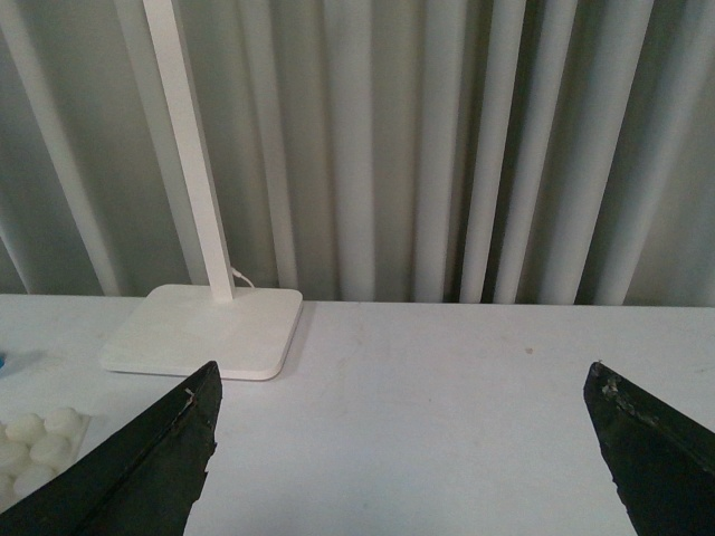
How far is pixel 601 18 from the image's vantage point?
438 mm

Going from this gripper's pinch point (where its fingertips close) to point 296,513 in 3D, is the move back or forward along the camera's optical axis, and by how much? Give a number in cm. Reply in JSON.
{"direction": "forward", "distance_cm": 24.4}

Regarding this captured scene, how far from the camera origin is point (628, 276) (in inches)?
22.24

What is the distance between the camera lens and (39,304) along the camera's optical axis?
0.603m

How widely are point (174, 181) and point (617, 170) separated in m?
0.538

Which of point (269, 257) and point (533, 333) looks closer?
point (533, 333)

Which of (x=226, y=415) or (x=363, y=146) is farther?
(x=363, y=146)

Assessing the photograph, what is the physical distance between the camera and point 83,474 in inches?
2.60

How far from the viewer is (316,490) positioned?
361 millimetres

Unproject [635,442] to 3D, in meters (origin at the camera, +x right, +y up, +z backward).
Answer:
(0.052, -0.032, -0.083)

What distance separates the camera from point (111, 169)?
1.909 feet

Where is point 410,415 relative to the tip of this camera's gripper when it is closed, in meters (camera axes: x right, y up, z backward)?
(0.043, -0.115, -0.327)

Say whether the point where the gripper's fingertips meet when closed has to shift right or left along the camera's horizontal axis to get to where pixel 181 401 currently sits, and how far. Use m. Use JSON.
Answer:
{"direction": "left", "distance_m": 0.041}

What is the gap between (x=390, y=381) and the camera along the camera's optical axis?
46.8cm

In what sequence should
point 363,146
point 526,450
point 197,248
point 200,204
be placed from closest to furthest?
point 526,450
point 200,204
point 363,146
point 197,248

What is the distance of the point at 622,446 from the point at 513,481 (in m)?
0.320

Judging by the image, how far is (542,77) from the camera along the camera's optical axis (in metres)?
0.456

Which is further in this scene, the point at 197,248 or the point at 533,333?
the point at 197,248

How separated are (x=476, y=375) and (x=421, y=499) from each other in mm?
161

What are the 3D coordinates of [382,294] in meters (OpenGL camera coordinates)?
(0.036, -0.030, -0.644)

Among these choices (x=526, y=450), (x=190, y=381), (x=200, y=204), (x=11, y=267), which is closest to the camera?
(x=190, y=381)

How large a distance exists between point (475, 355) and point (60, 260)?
606mm

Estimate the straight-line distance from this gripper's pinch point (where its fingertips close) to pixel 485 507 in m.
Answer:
0.307

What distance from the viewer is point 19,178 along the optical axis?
59.3 centimetres

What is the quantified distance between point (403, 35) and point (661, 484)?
49.5cm

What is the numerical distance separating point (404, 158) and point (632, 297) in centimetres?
37.1

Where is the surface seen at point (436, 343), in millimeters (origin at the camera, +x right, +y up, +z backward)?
(92, -82, -525)
